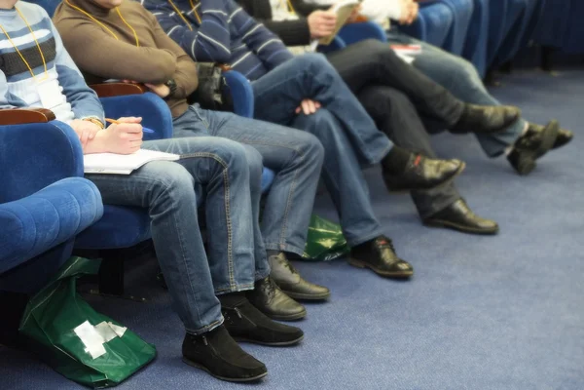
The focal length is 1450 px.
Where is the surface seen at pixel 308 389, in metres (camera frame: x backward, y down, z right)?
(-3.41, 0.46, 0.04)

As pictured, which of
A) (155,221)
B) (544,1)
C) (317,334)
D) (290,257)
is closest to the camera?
(155,221)

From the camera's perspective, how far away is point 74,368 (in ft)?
11.1

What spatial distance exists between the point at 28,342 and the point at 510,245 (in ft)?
7.57

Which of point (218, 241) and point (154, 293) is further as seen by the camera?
point (154, 293)

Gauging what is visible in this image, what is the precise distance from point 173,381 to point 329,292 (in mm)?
1031

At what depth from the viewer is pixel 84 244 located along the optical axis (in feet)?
11.6

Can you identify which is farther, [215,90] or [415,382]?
[215,90]

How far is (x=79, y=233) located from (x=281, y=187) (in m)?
1.01

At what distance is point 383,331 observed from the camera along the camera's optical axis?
159 inches

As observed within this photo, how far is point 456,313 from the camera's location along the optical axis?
4263mm

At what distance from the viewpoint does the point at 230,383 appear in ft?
11.2

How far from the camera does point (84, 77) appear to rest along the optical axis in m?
4.19

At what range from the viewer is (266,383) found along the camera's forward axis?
3.45 metres

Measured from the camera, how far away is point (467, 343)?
3923 mm

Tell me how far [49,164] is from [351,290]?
147 centimetres

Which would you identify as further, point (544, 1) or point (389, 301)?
point (544, 1)

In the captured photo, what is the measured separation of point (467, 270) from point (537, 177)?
2004mm

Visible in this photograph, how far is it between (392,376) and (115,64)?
1.20 meters

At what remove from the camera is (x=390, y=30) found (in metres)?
6.87

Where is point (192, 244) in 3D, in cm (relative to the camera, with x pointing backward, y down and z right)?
(-333, 11, -23)

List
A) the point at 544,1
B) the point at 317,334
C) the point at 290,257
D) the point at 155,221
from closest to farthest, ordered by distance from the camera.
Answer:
the point at 155,221
the point at 317,334
the point at 290,257
the point at 544,1

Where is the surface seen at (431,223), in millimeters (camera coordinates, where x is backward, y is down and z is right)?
(-5582, 111, 538)
